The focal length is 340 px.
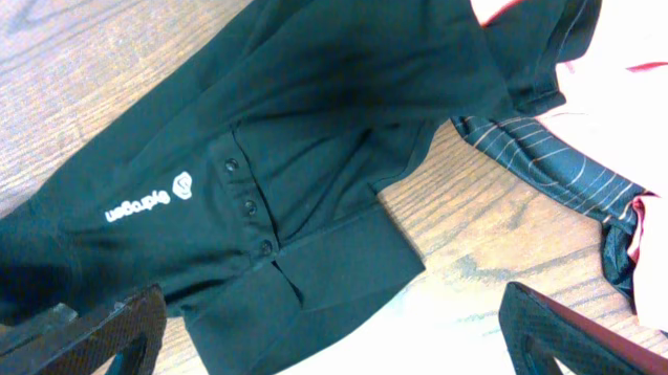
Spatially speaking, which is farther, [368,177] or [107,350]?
[368,177]

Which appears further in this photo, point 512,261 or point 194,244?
point 194,244

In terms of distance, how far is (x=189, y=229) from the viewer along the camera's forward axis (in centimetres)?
31.3

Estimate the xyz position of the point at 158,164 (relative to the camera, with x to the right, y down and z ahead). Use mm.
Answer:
(-164, -21, 315)

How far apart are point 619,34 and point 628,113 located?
0.209ft

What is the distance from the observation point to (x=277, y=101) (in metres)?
0.310

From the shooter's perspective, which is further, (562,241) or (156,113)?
(156,113)

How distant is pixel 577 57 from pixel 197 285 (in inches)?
14.73

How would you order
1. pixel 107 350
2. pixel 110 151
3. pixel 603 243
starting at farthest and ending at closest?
pixel 110 151
pixel 603 243
pixel 107 350

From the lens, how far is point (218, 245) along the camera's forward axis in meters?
0.308

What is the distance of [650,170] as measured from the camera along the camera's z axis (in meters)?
0.255

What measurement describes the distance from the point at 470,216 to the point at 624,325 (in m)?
0.142

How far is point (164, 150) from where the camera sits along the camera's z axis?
314 mm

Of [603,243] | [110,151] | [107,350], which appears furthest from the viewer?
[110,151]

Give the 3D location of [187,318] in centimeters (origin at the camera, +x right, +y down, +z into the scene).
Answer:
(-13.1, 11.8, 30.2)

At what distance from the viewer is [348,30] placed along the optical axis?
30.5 cm

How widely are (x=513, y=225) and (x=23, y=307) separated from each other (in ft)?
1.481

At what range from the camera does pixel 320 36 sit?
0.998 feet

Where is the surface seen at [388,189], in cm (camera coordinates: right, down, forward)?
(4.8, 0.1, 29.9)

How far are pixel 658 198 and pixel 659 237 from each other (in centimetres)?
2.8

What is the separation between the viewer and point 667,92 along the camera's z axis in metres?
0.263

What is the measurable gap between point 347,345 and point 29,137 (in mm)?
378

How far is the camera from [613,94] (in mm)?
269
